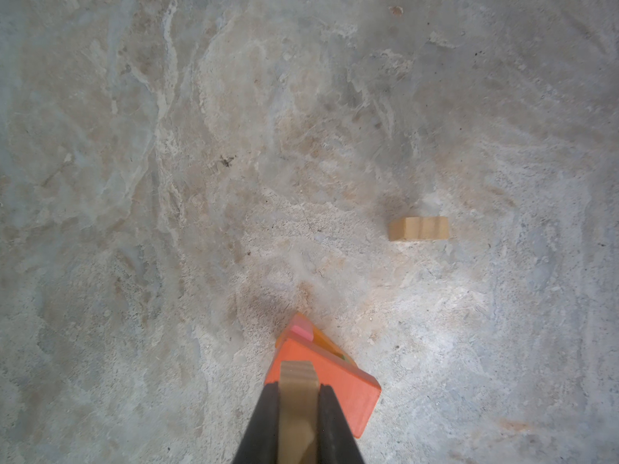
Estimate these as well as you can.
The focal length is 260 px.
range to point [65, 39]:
212 mm
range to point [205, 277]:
202 mm
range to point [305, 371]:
96 mm
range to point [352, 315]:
204 mm
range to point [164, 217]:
204 mm
